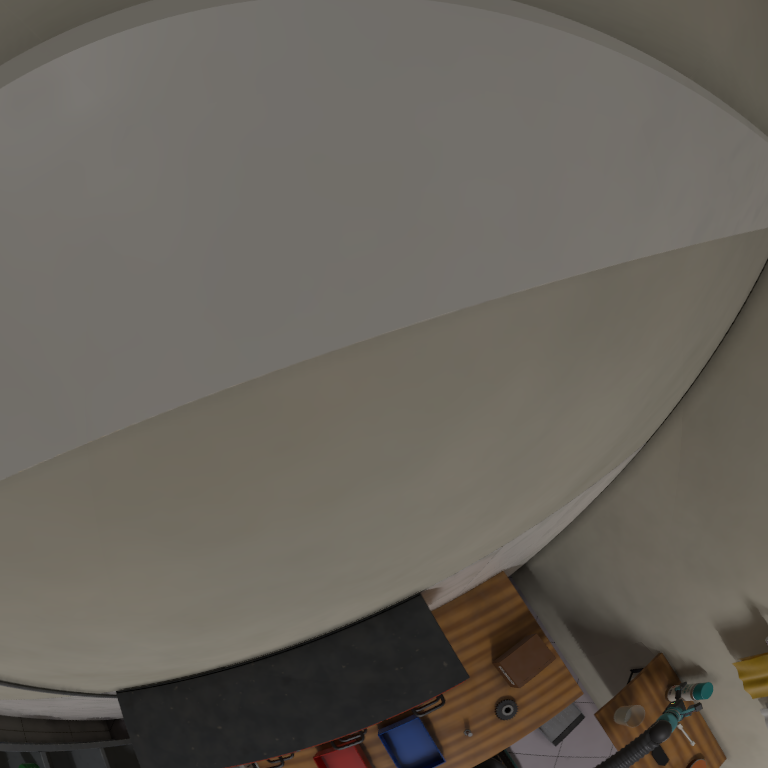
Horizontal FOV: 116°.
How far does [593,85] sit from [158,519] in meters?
0.224

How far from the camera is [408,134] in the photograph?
5.0 cm

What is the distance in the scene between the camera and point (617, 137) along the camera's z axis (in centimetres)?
6.5

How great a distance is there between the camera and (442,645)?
1.890ft

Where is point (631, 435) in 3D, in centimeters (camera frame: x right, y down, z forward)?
(47.9, 10.0, 62.6)

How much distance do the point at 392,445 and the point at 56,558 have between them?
0.670 ft

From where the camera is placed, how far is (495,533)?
1.850 feet

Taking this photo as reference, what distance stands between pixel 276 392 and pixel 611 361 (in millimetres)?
275

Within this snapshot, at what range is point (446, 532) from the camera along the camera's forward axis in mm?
399

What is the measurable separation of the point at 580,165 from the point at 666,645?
163.3 centimetres

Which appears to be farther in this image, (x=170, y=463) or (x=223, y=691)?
(x=223, y=691)

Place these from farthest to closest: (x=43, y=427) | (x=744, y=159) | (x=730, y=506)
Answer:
(x=730, y=506)
(x=744, y=159)
(x=43, y=427)

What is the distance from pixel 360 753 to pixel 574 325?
1313 millimetres

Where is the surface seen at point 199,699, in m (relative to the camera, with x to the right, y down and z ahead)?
(-0.346, 0.592, 0.481)

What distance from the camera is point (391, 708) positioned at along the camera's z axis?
0.497 metres

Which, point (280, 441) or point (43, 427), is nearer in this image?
point (43, 427)

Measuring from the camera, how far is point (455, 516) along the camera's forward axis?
36.6cm

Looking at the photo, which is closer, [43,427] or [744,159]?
[43,427]

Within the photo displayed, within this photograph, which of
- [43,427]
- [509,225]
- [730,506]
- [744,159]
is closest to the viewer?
[43,427]

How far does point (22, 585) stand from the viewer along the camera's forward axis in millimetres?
137

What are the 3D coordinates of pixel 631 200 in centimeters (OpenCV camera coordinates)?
(7.0, -5.2, 8.3)

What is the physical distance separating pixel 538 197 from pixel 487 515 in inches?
16.81

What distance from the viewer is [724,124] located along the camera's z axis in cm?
7.5
